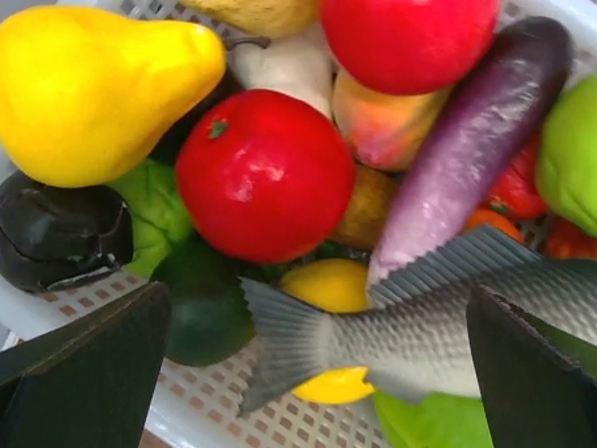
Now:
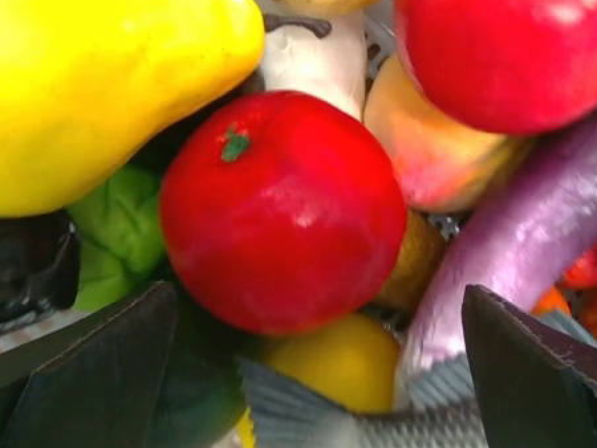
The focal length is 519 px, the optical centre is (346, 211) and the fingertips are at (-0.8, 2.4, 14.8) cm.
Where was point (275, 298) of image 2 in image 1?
[260, 233]
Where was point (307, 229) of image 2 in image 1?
[271, 178]
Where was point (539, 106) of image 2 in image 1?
[421, 67]
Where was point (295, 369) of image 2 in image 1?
[293, 290]
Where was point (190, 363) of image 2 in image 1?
[209, 285]
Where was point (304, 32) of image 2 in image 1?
[256, 47]
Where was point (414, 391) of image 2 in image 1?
[376, 295]
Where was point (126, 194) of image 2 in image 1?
[161, 184]
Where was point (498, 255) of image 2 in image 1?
[425, 184]
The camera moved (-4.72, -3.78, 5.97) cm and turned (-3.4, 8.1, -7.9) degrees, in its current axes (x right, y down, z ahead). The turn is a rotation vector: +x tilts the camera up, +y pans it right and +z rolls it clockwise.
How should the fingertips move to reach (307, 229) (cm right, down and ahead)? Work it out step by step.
Match in image 1: (271, 178)
Lens distortion: small
With the camera's turn undone = (271, 178) rotated by (3.4, -8.1, 7.9) degrees = (201, 130)
Parallax in x = 201 - 307 = -106 px
Pixels from centre = 201 - 346 = -145 px
Depth = (focal length * move right - pixels from centre * move ahead) / parallax = (519 * (-4.72) - (-145) * 5.97) / (-106) = (-2449.68 - (-865.65)) / (-106) = -1584.03 / (-106) = 14.9 cm
Right of the camera = (x - centre x) * depth / focal length = (307 - 346) * 14.9 / 519 = -1.1 cm
Down from the camera = (y - centre y) * depth / focal length = (229 - 211) * 14.9 / 519 = 0.5 cm
Offset = (right, down, depth) - fingertips = (-1.1, 0.5, 14.9) - (-0.8, 2.4, 14.8) = (-0.3, -1.9, 0.1) cm
If I closed now, would that point be between the fingertips? maybe
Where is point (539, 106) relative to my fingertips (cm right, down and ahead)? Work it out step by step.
Match in image 1: (421, 67)
Lens distortion: small
With the camera's turn undone = (421, 67) rotated by (3.4, -8.1, 7.9) degrees = (369, 42)
Parallax in x = 369 - 539 = -170 px
Pixels from centre = 369 - 346 = 23 px
Depth = (focal length * move right - pixels from centre * move ahead) / parallax = (519 * (-4.72) - 23 * 5.97) / (-170) = (-2449.68 - 137.31) / (-170) = -2586.99 / (-170) = 15.2 cm
Right of the camera = (x - centre x) * depth / focal length = (539 - 346) * 15.2 / 519 = 5.7 cm
Down from the camera = (y - centre y) * depth / focal length = (106 - 211) * 15.2 / 519 = -3.1 cm
Offset = (right, down, depth) - fingertips = (5.7, -3.1, 15.2) - (-0.8, 2.4, 14.8) = (6.5, -5.5, 0.4) cm
If I closed now, would that point be between the fingertips? no
